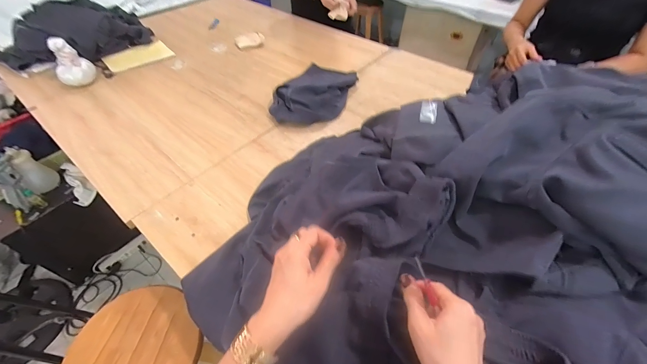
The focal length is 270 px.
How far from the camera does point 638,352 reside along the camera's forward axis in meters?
0.273

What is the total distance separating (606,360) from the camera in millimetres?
272

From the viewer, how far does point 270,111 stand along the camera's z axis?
86.0cm

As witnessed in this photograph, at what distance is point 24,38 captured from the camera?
3.297 ft

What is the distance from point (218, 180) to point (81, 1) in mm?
1003

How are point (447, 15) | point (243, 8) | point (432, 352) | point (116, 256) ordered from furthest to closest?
point (447, 15) → point (243, 8) → point (116, 256) → point (432, 352)

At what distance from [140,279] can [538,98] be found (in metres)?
1.608

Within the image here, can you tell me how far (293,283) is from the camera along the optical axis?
0.304 m

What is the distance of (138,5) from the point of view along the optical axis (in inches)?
57.90

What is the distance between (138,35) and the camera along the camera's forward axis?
46.65 inches

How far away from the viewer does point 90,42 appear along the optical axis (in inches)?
41.36

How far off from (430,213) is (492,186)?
90 mm

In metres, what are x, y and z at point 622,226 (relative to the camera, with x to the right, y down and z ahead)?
(0.319, 0.047, 0.292)

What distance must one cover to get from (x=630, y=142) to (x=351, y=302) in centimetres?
38.4

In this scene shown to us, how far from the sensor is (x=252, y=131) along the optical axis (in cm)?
82.6

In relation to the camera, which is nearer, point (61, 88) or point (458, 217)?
point (458, 217)

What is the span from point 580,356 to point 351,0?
1483mm

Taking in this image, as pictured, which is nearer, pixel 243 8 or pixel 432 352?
pixel 432 352

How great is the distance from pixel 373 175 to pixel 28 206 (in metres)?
1.316

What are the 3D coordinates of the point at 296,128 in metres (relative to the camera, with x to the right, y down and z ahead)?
(-0.084, -0.166, 0.848)

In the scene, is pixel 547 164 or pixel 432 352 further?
pixel 547 164

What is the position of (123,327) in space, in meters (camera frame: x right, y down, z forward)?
(-0.456, 0.332, 0.626)

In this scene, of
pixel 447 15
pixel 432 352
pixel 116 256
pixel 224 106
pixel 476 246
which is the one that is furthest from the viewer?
pixel 447 15
